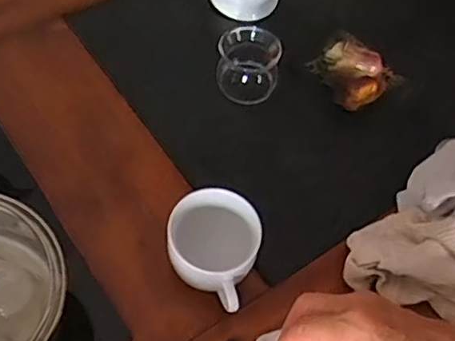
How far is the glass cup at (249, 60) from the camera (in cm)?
61.6
